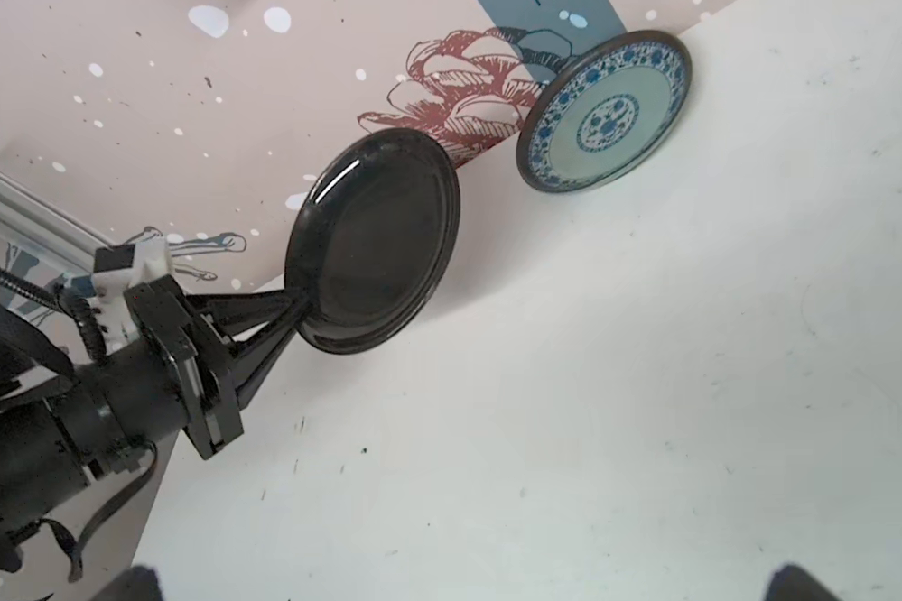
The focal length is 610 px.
The black plate at pixel (379,217), when compared with the blue-patterned plate at pixel (608,108) in the photo, sits on the left.
Looking at the image, the black plate at pixel (379,217) is positioned relative to the blue-patterned plate at pixel (608,108) in this vertical direction: down.
